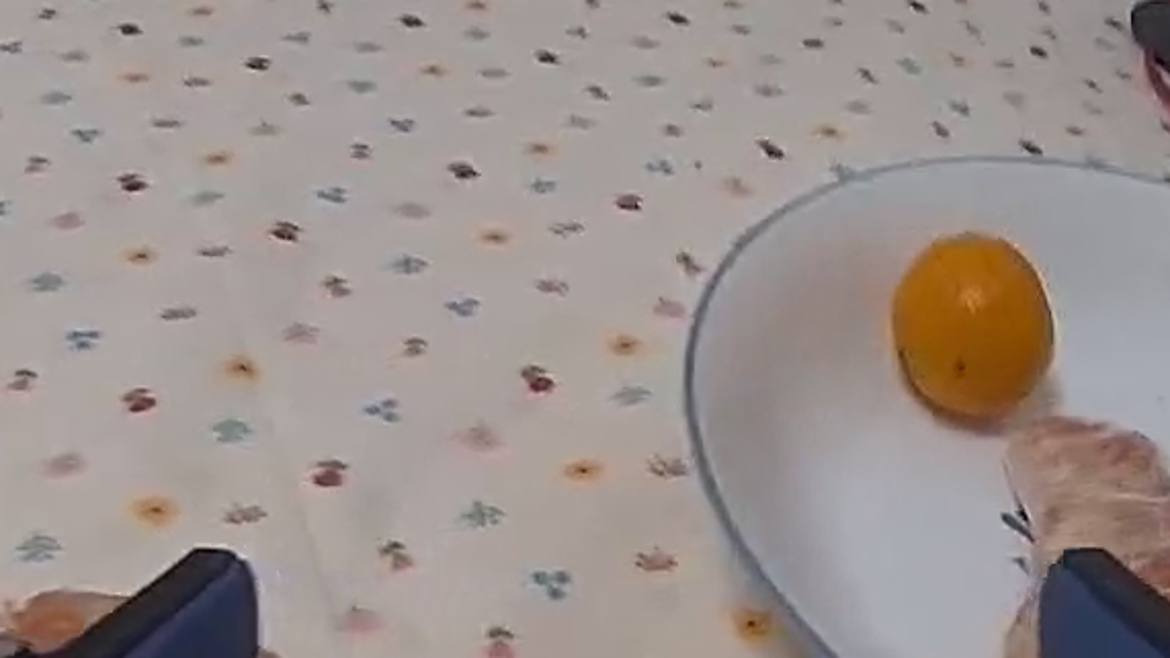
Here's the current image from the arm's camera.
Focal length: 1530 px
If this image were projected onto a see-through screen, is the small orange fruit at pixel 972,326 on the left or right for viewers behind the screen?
left
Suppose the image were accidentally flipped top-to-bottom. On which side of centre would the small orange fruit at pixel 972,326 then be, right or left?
right
